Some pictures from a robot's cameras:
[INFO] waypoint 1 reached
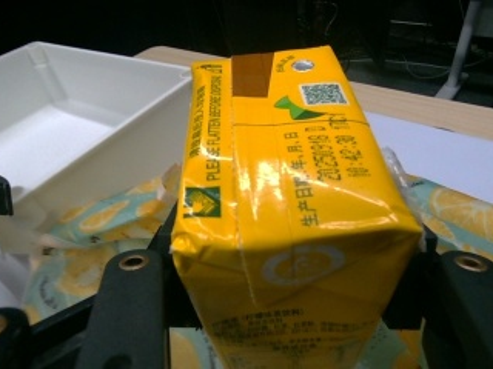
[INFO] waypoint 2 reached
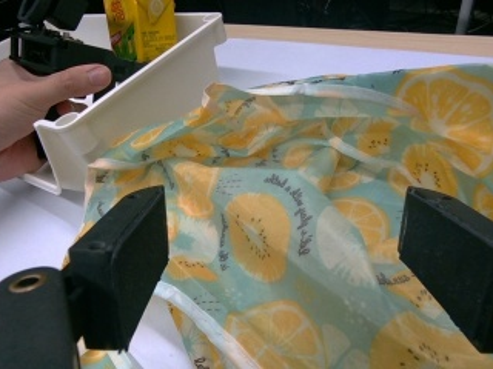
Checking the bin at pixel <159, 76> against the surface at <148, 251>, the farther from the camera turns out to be the bin at pixel <159, 76>.
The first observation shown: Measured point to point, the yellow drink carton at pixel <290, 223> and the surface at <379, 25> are 172.4 cm apart.
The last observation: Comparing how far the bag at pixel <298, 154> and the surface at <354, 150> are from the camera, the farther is the bag at pixel <298, 154>.
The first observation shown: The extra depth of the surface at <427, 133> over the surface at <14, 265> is 4.2 cm.
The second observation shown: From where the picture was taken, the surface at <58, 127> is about 22.7 cm away.
